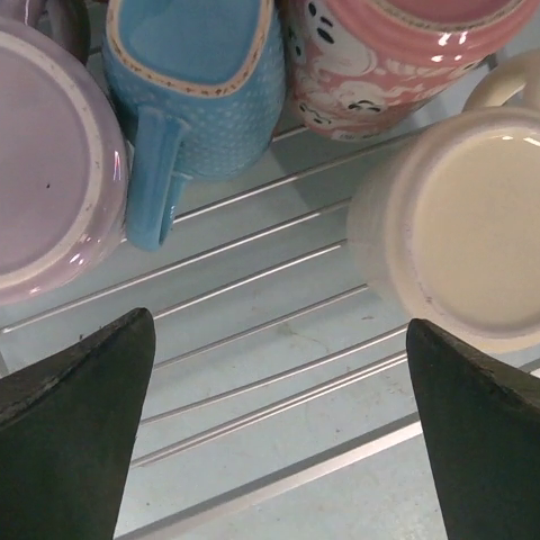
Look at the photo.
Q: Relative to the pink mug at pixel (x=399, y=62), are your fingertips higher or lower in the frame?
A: Lower.
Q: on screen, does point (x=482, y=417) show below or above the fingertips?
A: Below.
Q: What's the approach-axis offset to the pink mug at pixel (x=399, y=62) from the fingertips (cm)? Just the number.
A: 7.5
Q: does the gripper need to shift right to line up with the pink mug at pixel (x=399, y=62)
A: Yes.
